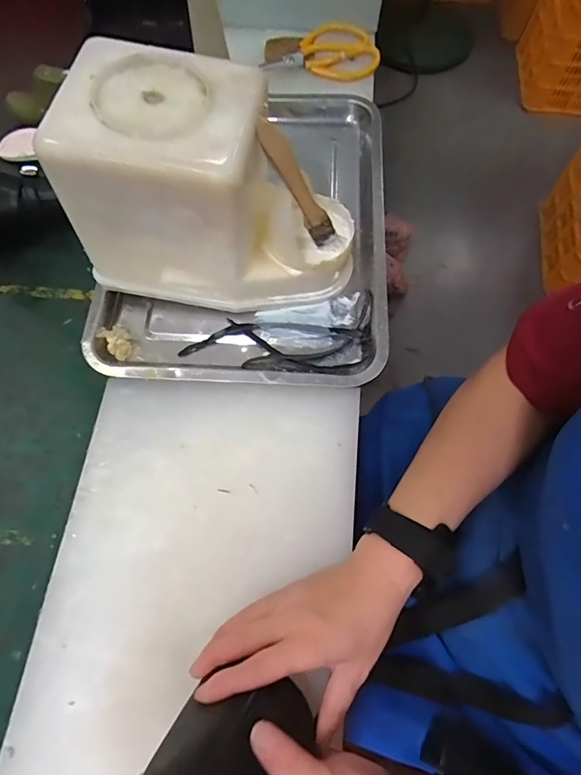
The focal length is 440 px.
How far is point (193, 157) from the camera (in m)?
0.328
